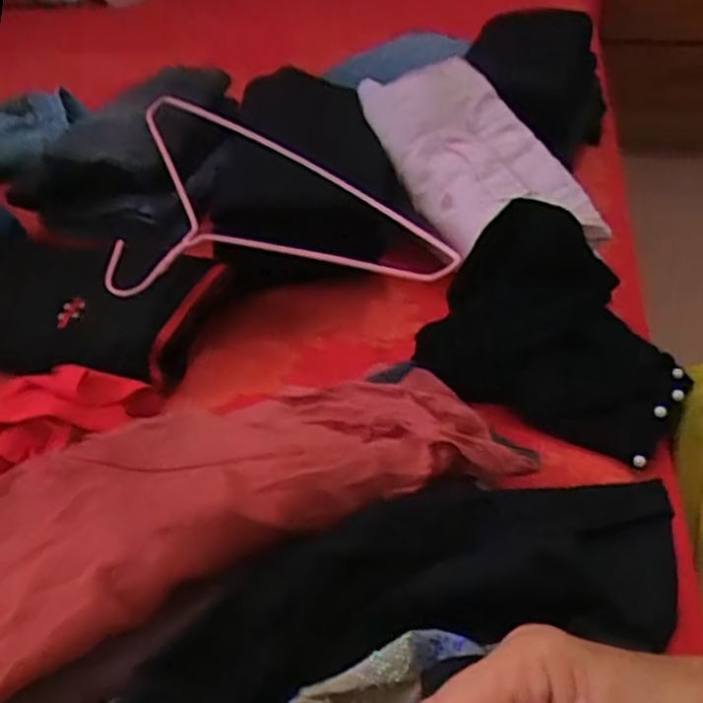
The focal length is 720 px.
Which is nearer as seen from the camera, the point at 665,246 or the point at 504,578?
the point at 504,578

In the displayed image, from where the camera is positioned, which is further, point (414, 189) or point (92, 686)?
point (414, 189)

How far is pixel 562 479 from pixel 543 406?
0.192 feet

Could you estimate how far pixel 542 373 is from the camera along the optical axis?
542 mm

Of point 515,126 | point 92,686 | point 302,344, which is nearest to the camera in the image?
point 92,686

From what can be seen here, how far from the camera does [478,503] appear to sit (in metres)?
0.438

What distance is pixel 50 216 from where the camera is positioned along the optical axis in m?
0.817

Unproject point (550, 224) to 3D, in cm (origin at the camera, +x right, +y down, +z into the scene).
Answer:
(17.5, -11.1, 63.1)

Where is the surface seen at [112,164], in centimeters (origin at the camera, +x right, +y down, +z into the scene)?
(-23.8, -18.6, 71.6)

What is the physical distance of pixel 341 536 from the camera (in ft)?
1.392

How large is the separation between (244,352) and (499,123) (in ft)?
1.193

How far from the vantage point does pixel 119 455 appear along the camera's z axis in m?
0.442

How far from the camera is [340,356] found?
64.9 cm

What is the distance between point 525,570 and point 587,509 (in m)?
0.052

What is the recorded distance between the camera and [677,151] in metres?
1.774

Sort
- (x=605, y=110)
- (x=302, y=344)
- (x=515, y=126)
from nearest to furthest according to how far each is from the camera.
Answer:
(x=302, y=344) < (x=515, y=126) < (x=605, y=110)

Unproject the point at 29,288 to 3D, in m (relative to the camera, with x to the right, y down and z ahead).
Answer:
(-0.314, -0.061, 0.699)

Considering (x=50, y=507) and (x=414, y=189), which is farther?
(x=414, y=189)

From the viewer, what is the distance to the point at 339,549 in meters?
0.420

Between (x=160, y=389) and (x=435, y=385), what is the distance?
22.6 centimetres

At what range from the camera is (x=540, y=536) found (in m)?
0.420

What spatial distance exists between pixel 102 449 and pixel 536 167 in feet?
1.612

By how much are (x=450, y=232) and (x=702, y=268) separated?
3.226 ft
